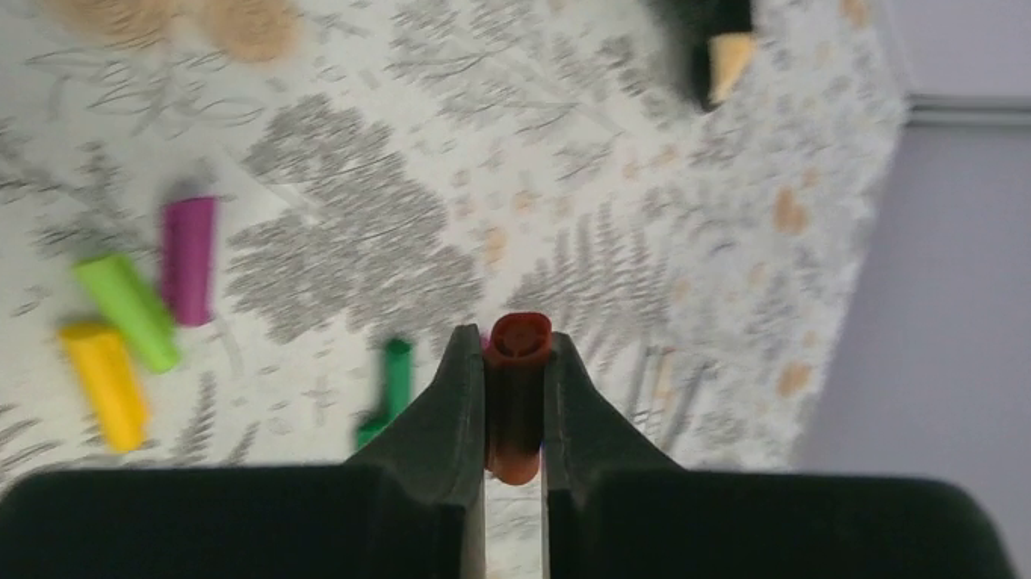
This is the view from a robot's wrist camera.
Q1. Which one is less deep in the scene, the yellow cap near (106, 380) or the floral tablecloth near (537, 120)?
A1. the yellow cap

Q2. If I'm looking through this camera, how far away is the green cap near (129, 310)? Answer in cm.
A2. roughly 19 centimetres

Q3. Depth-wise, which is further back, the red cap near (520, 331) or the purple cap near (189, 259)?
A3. the purple cap

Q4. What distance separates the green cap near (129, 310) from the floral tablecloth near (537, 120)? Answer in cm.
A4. roughly 19 centimetres

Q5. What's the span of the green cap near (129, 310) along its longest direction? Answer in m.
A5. roughly 0.04 metres

